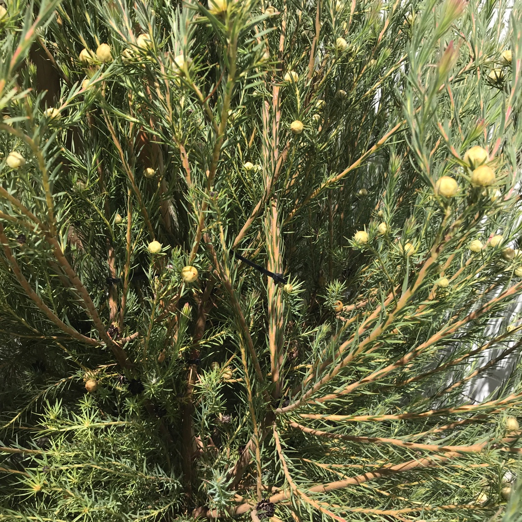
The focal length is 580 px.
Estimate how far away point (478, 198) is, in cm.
43.4
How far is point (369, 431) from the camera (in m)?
0.685
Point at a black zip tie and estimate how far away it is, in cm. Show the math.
Location: (261, 268)
Opposite edges: (230, 252), (286, 282)
Size in pixels = sqrt((286 - 230)^2 + (282 - 252)^2) = 64 px
Actual size: about 7.0 cm
Distance = focal length * actual size / size in pixels = 580 * 7.0 / 64 = 63.4 cm
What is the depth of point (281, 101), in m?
0.686
